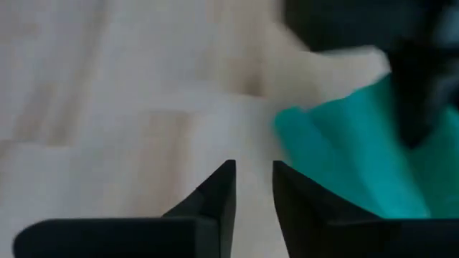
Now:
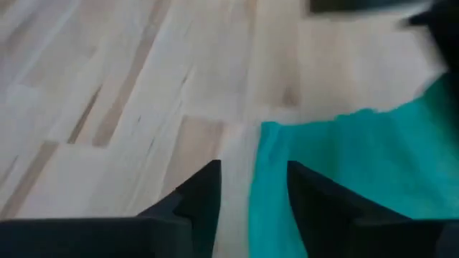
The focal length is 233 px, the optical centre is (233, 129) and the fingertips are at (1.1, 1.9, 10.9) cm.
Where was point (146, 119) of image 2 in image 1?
[105, 115]
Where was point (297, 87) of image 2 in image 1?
[261, 75]
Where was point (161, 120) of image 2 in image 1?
[120, 116]
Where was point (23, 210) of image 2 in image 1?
out of view
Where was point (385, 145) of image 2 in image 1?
[337, 136]
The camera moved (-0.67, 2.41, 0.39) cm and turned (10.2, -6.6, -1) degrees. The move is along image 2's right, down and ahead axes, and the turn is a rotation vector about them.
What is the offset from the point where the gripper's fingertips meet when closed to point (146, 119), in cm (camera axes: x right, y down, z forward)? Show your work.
Same point in image 1: (105, 115)
Lens distortion: small
With the camera's turn undone = (105, 115) rotated by (-10.2, 6.6, 1) degrees = (137, 154)
Shift in y = 154 − 119 = 35 px
Pixels from centre = 154 − 129 = 25 px
Depth = (focal length × move down − pixels from centre × move ahead) / shift = (233 × 2.41 − 25 × 0.39) / 35 = (561.53 − 9.75) / 35 = 551.78 / 35 = 15.8 cm
Right of the camera = (x − centre x) × depth / focal length = (146 − 233) × 15.8 / 233 = -5.9 cm
Down from the camera = (y − centre y) × depth / focal length = (119 − 129) × 15.8 / 233 = -0.7 cm
Offset = (right, down, depth) − fingertips = (-5.9, -0.7, 15.8) − (1.1, 1.9, 10.9) = (-7.0, -2.6, 4.9) cm
If I closed now, would that point be between the fingertips? no
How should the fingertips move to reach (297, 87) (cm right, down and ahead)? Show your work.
Same point in image 1: (261, 75)
Lens distortion: small
With the camera's turn undone = (261, 75) rotated by (-10.2, 6.6, 1) degrees = (288, 118)
Shift in y = 118 − 87 = 31 px
Pixels from centre = 118 − 129 = -11 px
Depth = (focal length × move down − pixels from centre × move ahead) / shift = (233 × 2.41 − (-11) × 0.39) / 31 = (561.53 − (-4.29)) / 31 = 565.82 / 31 = 18.3 cm
Right of the camera = (x − centre x) × depth / focal length = (297 − 233) × 18.3 / 233 = 5.0 cm
Down from the camera = (y − centre y) × depth / focal length = (87 − 129) × 18.3 / 233 = -3.3 cm
Offset = (right, down, depth) − fingertips = (5.0, -3.3, 18.3) − (1.1, 1.9, 10.9) = (3.9, -5.2, 7.4) cm
If I closed now, would that point be between the fingertips? no
